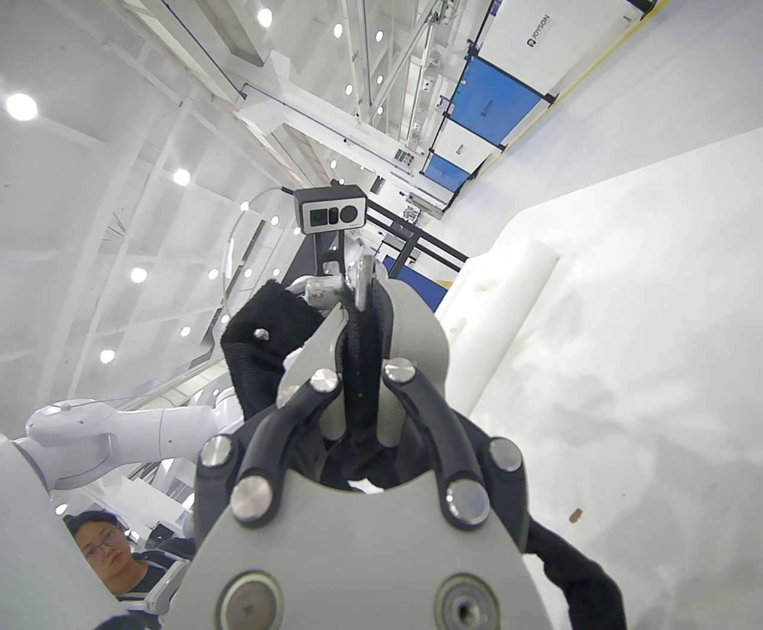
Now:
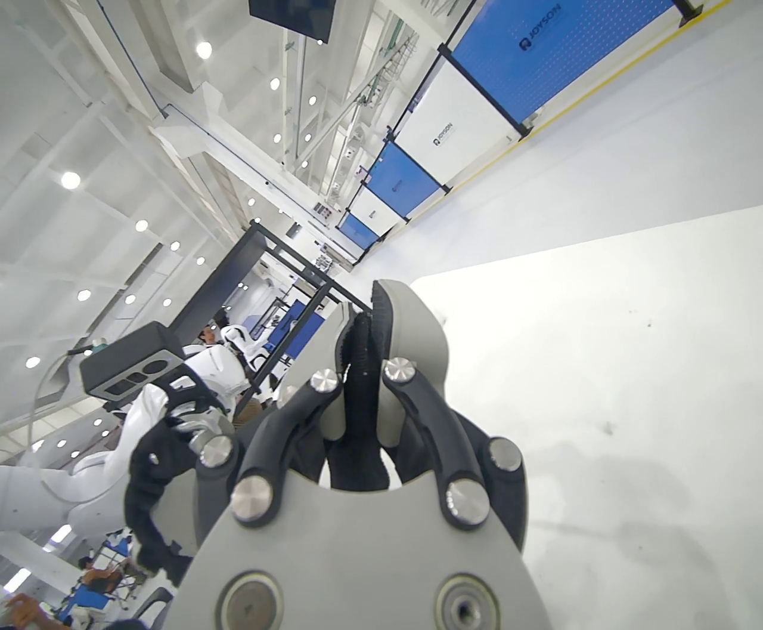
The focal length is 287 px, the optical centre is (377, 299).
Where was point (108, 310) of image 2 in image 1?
[233, 284]
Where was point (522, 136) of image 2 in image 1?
[645, 12]
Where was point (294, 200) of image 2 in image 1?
[374, 153]
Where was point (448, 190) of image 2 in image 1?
[553, 99]
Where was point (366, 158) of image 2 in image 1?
[447, 85]
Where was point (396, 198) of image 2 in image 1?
[486, 124]
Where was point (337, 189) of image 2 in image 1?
[418, 129]
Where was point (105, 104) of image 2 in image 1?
[193, 100]
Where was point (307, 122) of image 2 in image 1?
[376, 62]
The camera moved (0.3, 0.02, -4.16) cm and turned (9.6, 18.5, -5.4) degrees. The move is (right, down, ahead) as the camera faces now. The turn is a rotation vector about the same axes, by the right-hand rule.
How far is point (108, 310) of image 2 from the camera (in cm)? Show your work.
Match in image 1: (233, 284)
Lens distortion: too large to triangulate
Depth ≈ 448.3 cm
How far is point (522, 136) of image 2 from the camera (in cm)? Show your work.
Match in image 1: (645, 12)
Lens distortion: too large to triangulate
Depth ≈ 264.6 cm
